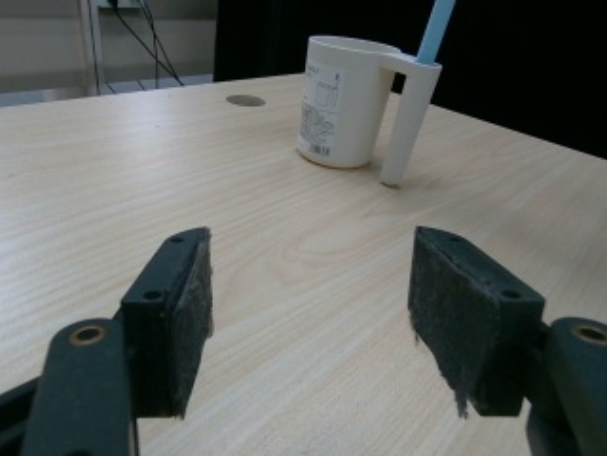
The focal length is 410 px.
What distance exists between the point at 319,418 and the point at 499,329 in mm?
106

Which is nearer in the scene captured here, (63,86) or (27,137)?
(27,137)

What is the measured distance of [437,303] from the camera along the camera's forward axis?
89 millimetres

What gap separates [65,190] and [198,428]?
0.193m

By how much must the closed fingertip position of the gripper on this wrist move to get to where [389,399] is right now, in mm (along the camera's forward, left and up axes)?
(57, -32, -64)

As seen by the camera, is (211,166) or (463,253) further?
(211,166)

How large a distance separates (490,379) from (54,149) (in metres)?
0.341

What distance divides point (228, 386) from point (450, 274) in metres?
0.111

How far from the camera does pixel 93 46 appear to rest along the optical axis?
1368 millimetres

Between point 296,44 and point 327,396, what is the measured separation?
53.44 inches

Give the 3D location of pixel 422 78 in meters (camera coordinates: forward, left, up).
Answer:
(0.291, -0.082, 0.104)

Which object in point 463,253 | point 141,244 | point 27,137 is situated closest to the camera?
point 463,253

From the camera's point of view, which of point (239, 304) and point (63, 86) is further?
point (63, 86)

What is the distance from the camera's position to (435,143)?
1.496 ft

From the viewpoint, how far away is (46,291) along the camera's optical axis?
18.5cm

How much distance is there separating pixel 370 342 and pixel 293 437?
0.204ft

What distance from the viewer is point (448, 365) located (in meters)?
0.086

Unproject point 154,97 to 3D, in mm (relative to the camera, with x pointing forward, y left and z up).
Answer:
(462, 172, 150)

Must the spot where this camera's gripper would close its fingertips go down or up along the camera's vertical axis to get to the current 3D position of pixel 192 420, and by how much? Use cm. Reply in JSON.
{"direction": "down", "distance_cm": 6.3}

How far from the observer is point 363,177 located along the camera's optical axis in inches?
13.83

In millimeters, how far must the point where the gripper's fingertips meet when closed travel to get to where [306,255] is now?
132

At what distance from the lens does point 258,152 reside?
36.5 cm

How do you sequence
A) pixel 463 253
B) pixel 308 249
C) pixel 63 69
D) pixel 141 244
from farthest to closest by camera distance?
pixel 63 69
pixel 308 249
pixel 141 244
pixel 463 253

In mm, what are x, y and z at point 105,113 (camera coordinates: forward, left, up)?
(395, 197, 114)

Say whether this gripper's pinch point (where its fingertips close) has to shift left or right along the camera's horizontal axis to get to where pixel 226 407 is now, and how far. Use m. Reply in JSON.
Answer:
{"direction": "left", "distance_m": 0.032}

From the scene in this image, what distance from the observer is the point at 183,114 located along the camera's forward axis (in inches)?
16.73

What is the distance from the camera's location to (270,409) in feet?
0.512
